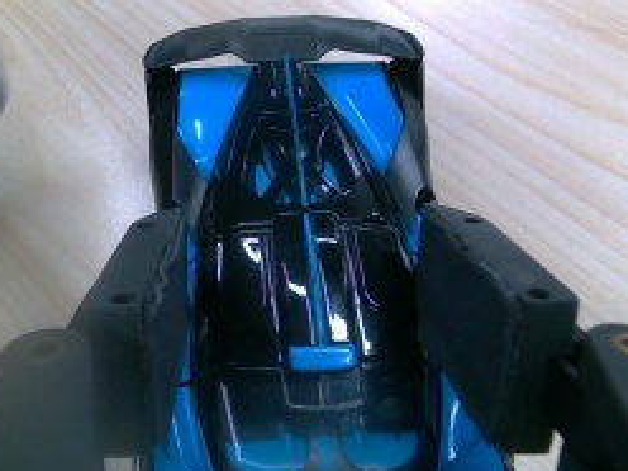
Let me know the depth of the point at (398, 363).
roughly 0.087 m
How far from the camera would you say the point at (272, 421) is?
roughly 0.082 m
What's the range from the camera to the point at (558, 363)?
roughly 0.070 m
I'd like the distance from the camera to the point at (34, 107).
roughly 0.161 m
Depth estimate for the point at (598, 439), please.
roughly 0.064 m
Could you work out the distance between the point at (598, 439) and the point at (398, 363)?
roughly 0.029 m
From the camera's point of view, is the point at (459, 446) or the point at (94, 11) farther away?
the point at (94, 11)
